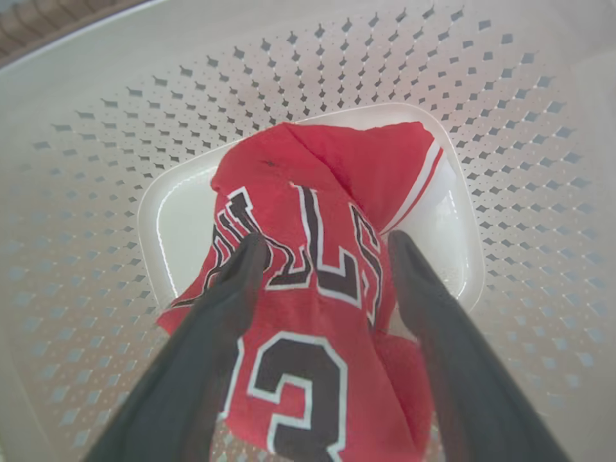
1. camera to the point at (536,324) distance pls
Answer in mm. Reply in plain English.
Looking through the camera, the point at (536,324) is about 189 mm away.
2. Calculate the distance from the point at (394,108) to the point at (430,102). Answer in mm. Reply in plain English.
The segment joining the point at (394,108) and the point at (430,102) has a length of 25 mm.
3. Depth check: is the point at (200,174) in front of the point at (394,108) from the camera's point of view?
No.
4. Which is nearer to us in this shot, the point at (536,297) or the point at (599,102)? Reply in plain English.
Looking at the point at (536,297) and the point at (599,102), the camera sits closer to the point at (599,102).
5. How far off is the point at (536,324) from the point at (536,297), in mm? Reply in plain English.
A string stretched from the point at (536,297) to the point at (536,324) would measure 17 mm.
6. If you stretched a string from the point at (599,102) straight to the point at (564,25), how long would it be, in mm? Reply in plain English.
The distance from the point at (599,102) to the point at (564,25) is 36 mm.
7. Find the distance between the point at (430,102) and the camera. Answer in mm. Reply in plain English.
The point at (430,102) sits 205 mm from the camera.
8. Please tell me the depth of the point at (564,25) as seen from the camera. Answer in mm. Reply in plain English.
The distance between the lens and the point at (564,25) is 113 mm.
